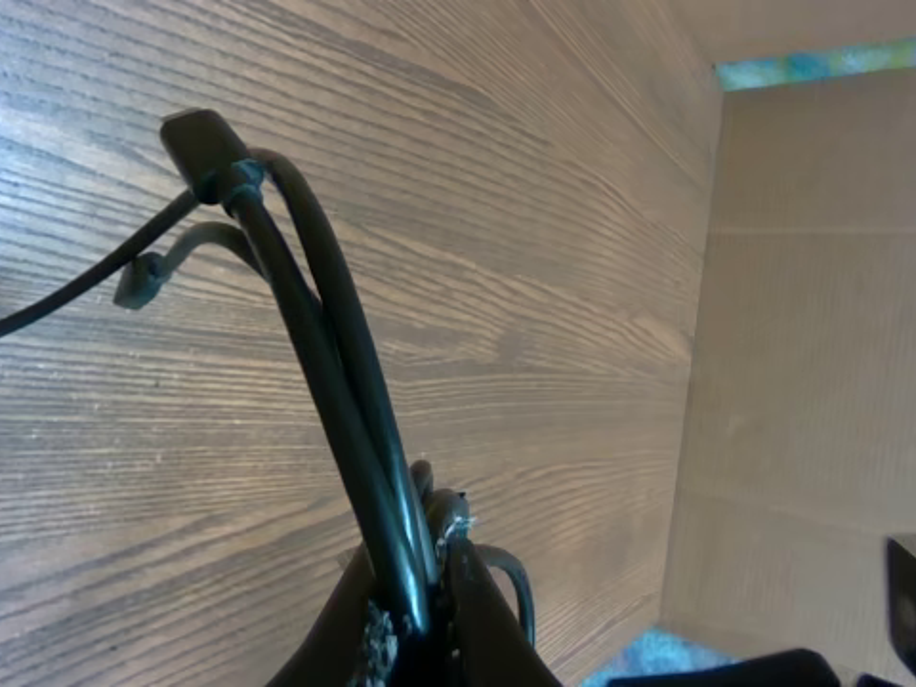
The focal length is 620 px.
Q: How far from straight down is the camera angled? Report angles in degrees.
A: about 54°
